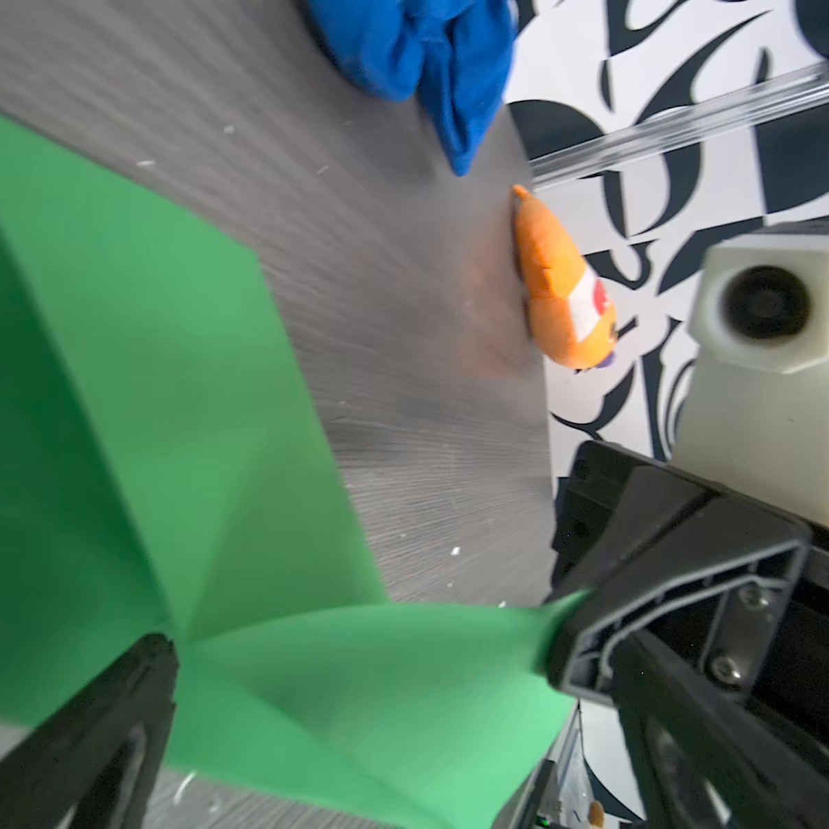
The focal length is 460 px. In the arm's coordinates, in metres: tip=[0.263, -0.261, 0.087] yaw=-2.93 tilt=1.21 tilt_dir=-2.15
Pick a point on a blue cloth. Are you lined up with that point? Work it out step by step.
Blue cloth: pixel (436, 47)
Where the gripper would land if lowered vertically: (147, 630)
Gap right in the picture ≈ 0.133 m
Gap up in the picture ≈ 0.302 m
Picture right, in the arm's axes = (cos(yaw), sin(yaw)) = (cos(-2.93), sin(-2.93)) = (-0.978, -0.210)
Picture up, in the arm's axes = (-sin(yaw), cos(yaw)) = (0.210, -0.978)
Move = gap right × picture right + gap up × picture up = 0.133 × (-0.978, -0.210) + 0.302 × (0.210, -0.978) = (-0.067, -0.323) m
Goal = tip + move = (0.263, -0.261) + (-0.067, -0.323) = (0.196, -0.584) m
Length of the move = √((-0.067)² + (-0.323)²) = 0.330 m
Lined up (within 0.02 m)? 0.330 ≥ 0.02, so no
